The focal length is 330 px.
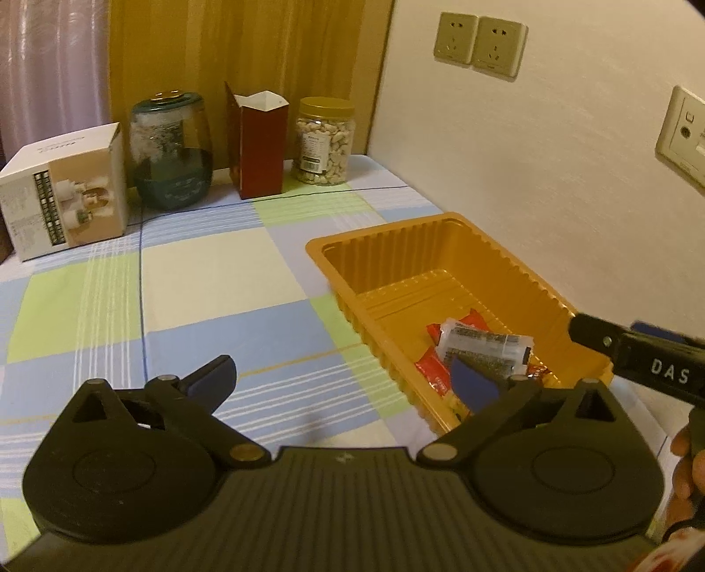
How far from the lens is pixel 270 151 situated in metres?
0.442

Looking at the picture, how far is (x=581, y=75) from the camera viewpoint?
0.254 metres

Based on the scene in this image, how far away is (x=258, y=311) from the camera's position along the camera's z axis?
12.42 inches

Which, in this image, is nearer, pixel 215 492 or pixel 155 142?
pixel 215 492

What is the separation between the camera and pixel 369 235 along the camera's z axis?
1.063 ft

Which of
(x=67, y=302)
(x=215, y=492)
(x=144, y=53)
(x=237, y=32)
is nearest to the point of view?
(x=215, y=492)

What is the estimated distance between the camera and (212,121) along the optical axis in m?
0.480

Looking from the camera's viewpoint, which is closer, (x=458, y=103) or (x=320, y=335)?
(x=320, y=335)

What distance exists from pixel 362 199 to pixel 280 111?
0.194 metres

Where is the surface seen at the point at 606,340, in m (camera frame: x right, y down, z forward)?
(0.148, 0.035, 0.137)

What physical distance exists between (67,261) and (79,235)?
3.9 centimetres

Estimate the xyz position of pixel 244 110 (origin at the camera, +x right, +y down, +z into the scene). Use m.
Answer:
(-0.129, -0.221, 0.382)

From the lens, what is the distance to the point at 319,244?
0.298 metres

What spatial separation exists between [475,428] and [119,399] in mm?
93

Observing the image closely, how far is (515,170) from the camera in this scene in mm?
389

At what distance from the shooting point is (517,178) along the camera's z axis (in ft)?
1.282

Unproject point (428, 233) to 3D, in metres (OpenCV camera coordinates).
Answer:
(0.099, -0.051, 0.367)

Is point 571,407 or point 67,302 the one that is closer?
point 571,407

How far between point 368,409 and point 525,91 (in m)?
0.423

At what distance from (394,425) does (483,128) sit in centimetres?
41.4

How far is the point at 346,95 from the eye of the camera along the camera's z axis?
0.571 metres

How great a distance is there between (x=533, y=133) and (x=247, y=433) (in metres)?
0.459

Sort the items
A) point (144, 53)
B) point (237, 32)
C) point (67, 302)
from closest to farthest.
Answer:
1. point (67, 302)
2. point (144, 53)
3. point (237, 32)
